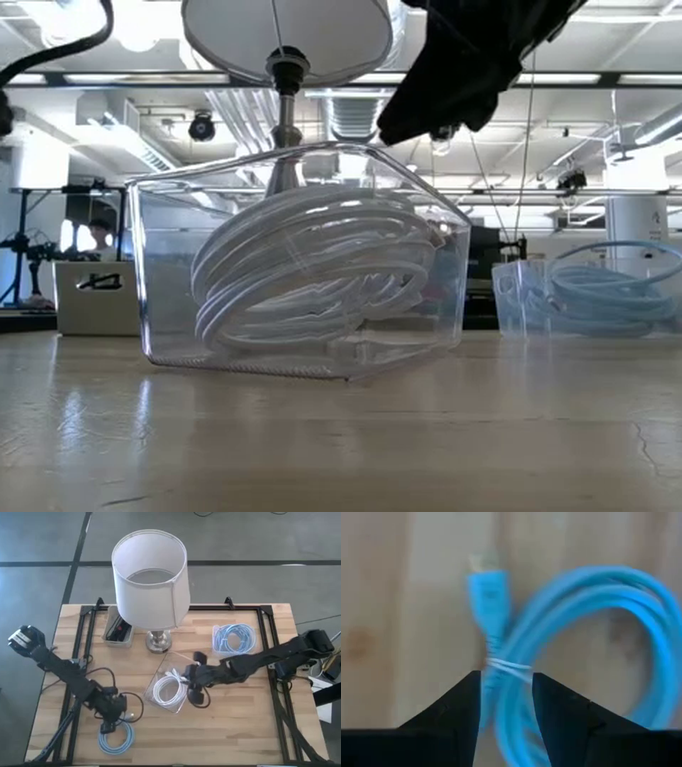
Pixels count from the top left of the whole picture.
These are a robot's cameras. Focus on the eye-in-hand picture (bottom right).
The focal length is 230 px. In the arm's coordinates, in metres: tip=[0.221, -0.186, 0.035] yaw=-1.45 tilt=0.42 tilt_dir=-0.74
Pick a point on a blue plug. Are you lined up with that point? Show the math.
Blue plug: at (486, 590)
Spot straight below the gripper: (499, 677)
Offset right in the image ≈ -0.005 m
Offset up in the image ≈ 0.046 m
Image right, in the arm's axes = (cos(yaw), sin(yaw)) = (cos(-1.45), sin(-1.45)) = (0.121, -0.993)
Image up, in the arm's axes = (-sin(yaw), cos(yaw)) = (0.993, 0.121)
Move = offset right × image right + offset up × image up = -0.005 × (0.121, -0.993) + 0.046 × (0.993, 0.121) = (0.045, 0.011) m
Goal = tip + move = (0.221, -0.186) + (0.045, 0.011) = (0.266, -0.175) m
Distance to move = √(0.045² + 0.011²) = 0.046 m
Lined up (within 0.02 m)? 0.046 ≥ 0.02, so no
